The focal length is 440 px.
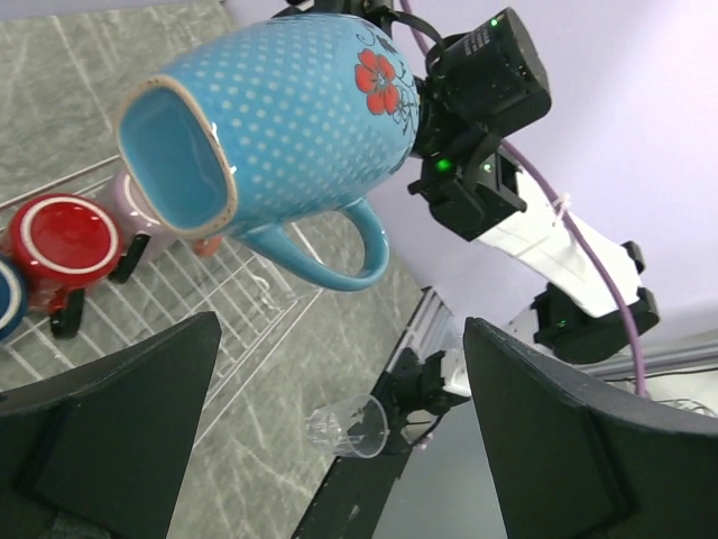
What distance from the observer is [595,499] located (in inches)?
2.66

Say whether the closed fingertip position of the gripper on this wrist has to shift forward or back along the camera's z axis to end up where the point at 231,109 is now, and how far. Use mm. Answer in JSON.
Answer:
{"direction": "back", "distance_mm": 20}

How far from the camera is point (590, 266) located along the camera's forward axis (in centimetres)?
40.8

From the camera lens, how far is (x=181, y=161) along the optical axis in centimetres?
14.3

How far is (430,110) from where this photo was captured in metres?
0.305

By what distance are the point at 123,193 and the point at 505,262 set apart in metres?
0.711

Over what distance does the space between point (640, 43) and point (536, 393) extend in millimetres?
730

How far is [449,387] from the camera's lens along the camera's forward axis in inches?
26.07

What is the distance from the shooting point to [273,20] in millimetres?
161

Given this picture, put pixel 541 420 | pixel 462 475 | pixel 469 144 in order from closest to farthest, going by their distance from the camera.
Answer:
pixel 541 420 → pixel 469 144 → pixel 462 475

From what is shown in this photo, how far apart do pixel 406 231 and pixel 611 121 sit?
420 mm

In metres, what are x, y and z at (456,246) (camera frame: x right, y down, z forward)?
(0.205, -0.054, 0.916)

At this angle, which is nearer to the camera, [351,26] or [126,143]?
[126,143]

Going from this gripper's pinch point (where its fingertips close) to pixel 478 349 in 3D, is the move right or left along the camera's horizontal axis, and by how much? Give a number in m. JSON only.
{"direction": "right", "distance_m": 0.042}

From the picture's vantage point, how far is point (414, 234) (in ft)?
3.076

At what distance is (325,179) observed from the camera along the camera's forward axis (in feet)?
0.515

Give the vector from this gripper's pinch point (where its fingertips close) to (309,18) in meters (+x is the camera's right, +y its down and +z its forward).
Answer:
(-0.013, -0.115, 0.017)

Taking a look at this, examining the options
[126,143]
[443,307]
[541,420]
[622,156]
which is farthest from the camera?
[443,307]

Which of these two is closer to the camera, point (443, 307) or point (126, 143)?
point (126, 143)

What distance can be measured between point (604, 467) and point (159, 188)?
0.474ft

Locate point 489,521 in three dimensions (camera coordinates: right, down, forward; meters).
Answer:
(0.264, 0.496, 0.867)

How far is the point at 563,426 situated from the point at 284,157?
108 mm

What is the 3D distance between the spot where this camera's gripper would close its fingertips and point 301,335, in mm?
545

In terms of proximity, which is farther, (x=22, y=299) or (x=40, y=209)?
(x=40, y=209)

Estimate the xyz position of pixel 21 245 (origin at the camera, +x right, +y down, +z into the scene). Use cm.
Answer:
(-26.4, -2.1, 34.2)

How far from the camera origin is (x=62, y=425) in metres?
0.072

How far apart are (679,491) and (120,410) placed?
0.095 m
